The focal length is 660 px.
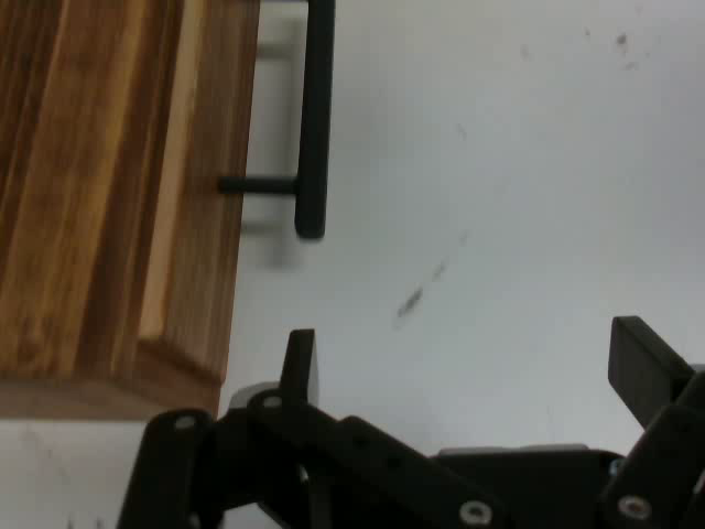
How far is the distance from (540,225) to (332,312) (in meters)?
0.131

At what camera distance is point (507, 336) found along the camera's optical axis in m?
0.361

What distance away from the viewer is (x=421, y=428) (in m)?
0.345

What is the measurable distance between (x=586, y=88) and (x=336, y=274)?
20.2 centimetres

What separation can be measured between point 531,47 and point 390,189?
5.44 inches

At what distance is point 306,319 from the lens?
37.0 cm

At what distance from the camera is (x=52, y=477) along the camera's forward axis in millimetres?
347

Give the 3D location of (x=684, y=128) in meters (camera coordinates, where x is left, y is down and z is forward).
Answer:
(-0.203, -0.083, 0.412)

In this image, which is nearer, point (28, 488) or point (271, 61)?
point (28, 488)

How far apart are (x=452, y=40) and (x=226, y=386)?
10.33 inches

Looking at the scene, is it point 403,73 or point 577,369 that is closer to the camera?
point 577,369

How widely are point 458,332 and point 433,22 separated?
212mm

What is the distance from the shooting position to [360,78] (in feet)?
1.403

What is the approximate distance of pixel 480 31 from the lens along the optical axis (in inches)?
17.31

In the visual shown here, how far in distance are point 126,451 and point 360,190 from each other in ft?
0.636

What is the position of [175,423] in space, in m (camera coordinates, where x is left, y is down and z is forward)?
(0.034, 0.031, 0.129)

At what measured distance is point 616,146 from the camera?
40.9 centimetres

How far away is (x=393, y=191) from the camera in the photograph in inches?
15.65

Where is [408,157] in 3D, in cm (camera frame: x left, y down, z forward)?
(-3.3, -6.5, 40.6)

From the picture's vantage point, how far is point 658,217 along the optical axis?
15.19 inches
